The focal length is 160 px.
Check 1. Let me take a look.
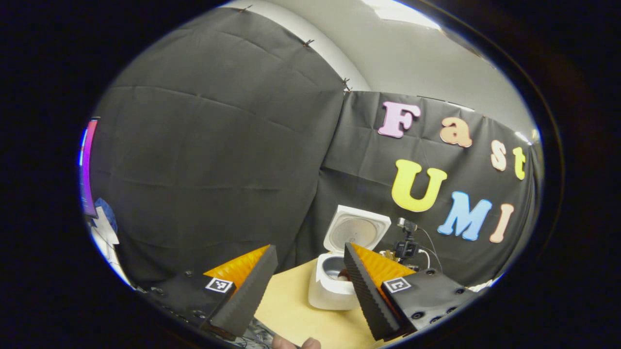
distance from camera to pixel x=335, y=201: 116.1 centimetres
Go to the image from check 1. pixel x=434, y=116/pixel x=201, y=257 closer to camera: pixel x=201, y=257
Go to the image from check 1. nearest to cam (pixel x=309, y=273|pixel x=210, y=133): pixel x=210, y=133
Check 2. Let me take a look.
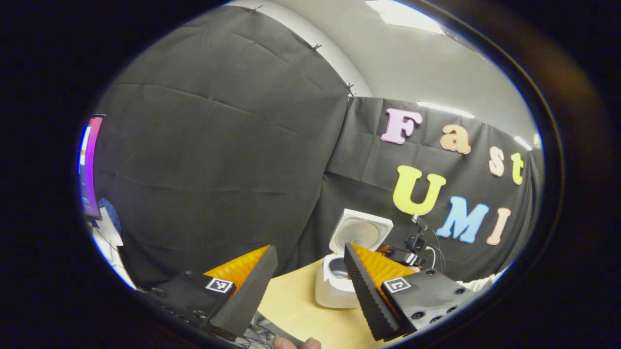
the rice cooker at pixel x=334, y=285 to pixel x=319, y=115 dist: 116.7 centimetres
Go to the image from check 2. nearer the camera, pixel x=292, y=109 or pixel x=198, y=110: pixel x=198, y=110
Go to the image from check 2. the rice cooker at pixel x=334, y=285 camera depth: 41.0 centimetres
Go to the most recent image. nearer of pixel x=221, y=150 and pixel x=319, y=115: pixel x=221, y=150
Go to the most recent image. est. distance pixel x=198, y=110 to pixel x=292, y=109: 55.9 centimetres
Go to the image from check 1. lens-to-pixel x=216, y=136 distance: 57.5 centimetres
